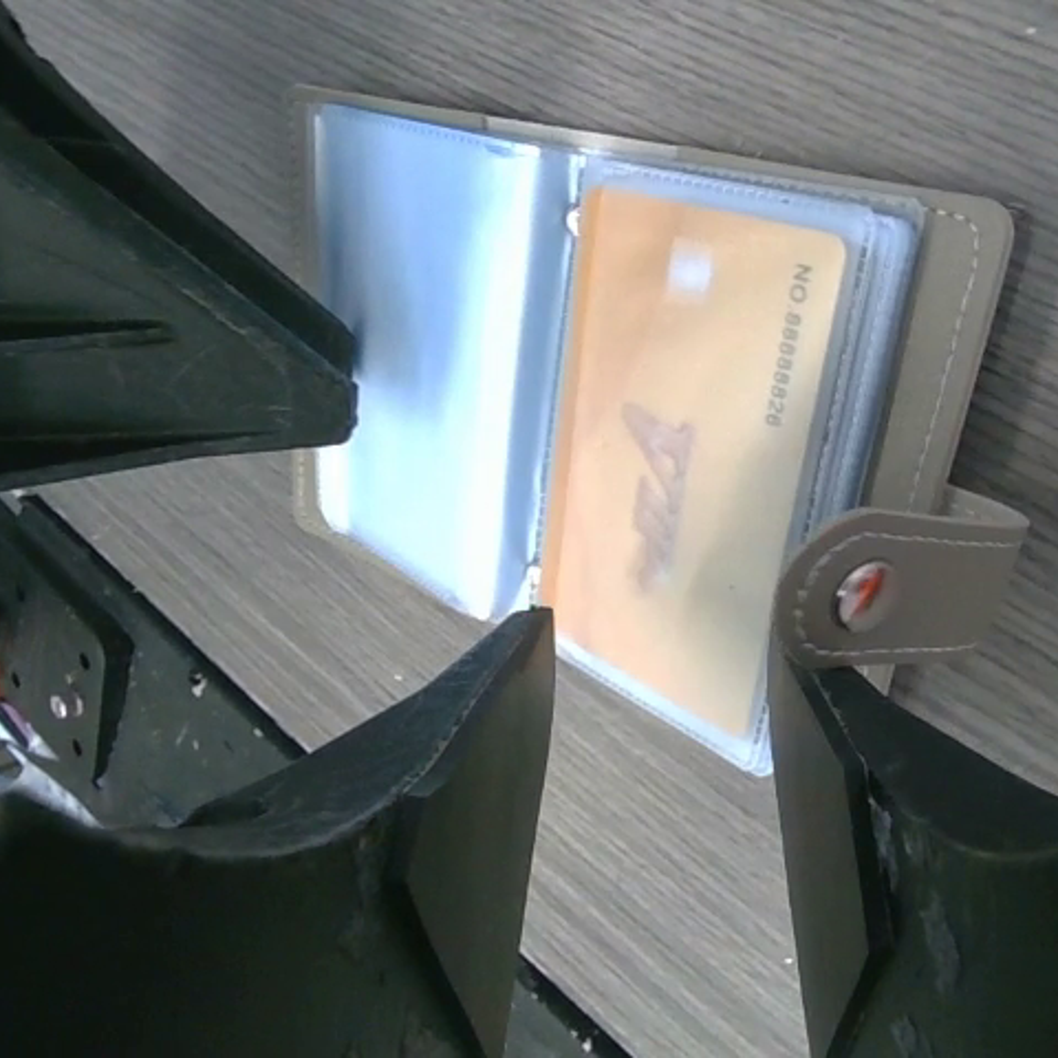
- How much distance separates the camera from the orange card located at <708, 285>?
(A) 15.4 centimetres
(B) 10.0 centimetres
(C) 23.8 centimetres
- A
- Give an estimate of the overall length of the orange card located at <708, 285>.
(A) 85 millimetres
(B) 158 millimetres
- A
